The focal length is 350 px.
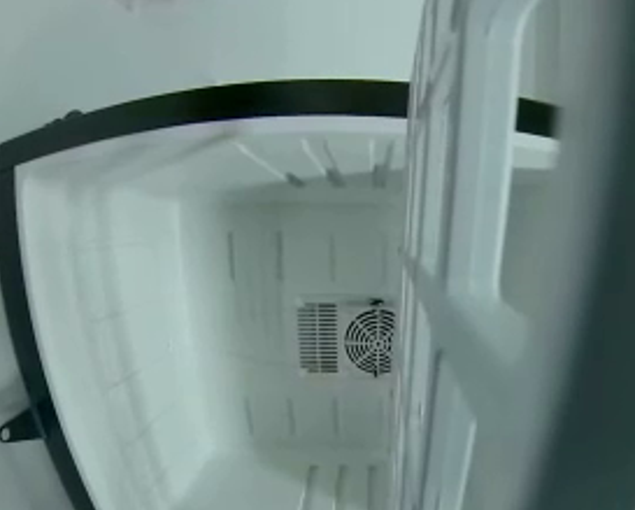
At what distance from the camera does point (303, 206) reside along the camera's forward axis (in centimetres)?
41.6

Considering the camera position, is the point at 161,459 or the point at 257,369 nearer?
the point at 161,459

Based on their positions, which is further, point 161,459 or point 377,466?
point 377,466

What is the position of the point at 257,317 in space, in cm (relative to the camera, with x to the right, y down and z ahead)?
(-7.5, 7.4, 43.4)

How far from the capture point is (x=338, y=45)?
0.47m

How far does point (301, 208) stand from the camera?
41.6cm

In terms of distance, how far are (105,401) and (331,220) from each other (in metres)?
0.29

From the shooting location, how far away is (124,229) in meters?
0.33

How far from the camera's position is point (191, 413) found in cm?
42.1

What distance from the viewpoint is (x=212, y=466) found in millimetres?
415

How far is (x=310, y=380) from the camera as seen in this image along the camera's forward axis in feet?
1.39

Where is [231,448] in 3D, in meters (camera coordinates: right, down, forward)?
(-0.132, 0.260, 0.447)

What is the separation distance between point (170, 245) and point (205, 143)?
0.21m

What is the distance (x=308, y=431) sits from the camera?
0.43 meters

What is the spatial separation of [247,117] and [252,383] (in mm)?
334

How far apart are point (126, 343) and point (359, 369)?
25.8 cm

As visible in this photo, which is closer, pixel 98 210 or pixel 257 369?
pixel 98 210
